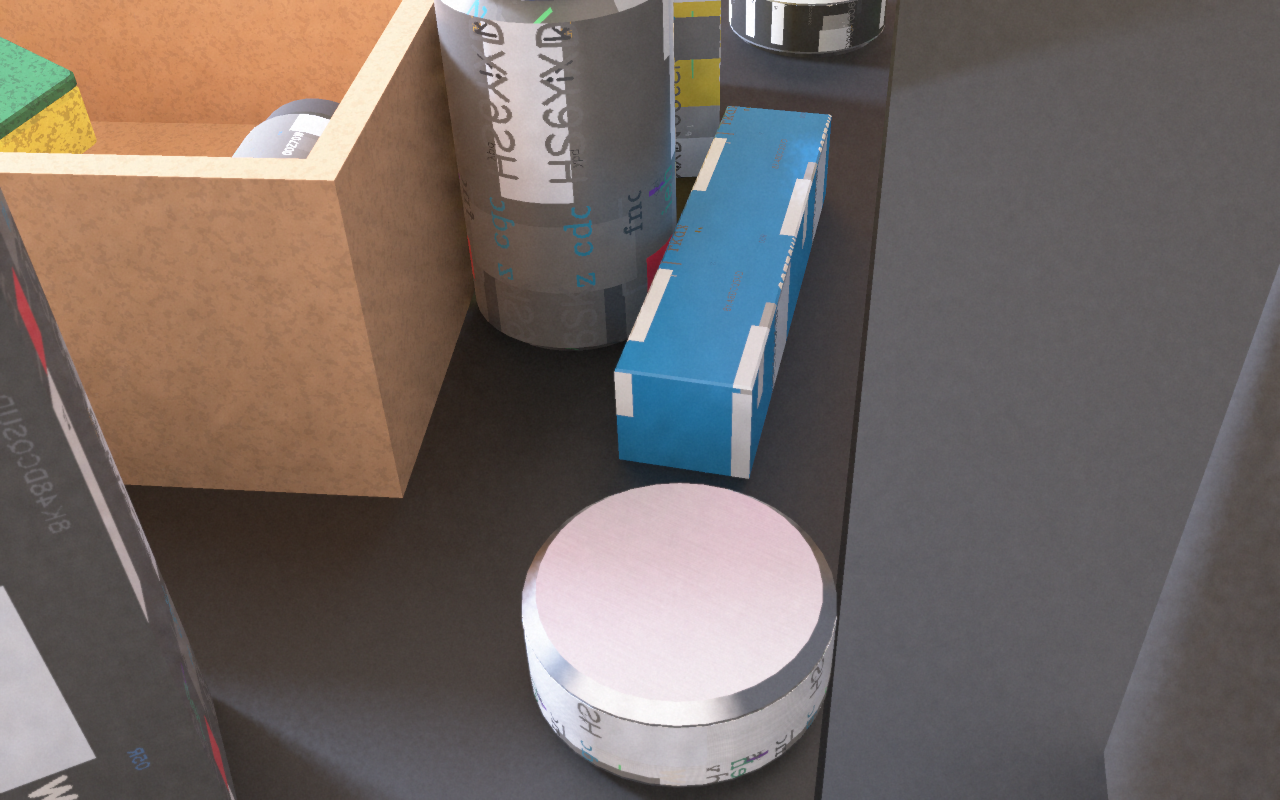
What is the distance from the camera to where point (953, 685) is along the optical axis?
3.902 feet

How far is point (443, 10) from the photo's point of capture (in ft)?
1.306

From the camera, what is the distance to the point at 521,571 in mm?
386

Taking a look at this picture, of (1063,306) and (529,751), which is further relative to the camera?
(1063,306)

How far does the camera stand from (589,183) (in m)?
0.418

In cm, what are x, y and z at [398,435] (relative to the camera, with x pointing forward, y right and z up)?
(40.5, -7.9, -1.2)

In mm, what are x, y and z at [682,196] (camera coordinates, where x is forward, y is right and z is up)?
(553, 19, 91)

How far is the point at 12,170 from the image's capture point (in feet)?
1.131

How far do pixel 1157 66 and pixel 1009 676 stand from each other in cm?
140.7

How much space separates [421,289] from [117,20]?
0.272 m

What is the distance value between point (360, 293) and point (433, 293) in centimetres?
8.0

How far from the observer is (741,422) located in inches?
15.67

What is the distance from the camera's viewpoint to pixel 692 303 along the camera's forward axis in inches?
16.66

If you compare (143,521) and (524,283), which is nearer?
(143,521)

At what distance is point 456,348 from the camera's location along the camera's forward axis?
0.474 metres

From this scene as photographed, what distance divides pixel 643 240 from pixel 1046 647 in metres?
0.922

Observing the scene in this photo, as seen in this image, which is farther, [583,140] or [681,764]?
[583,140]
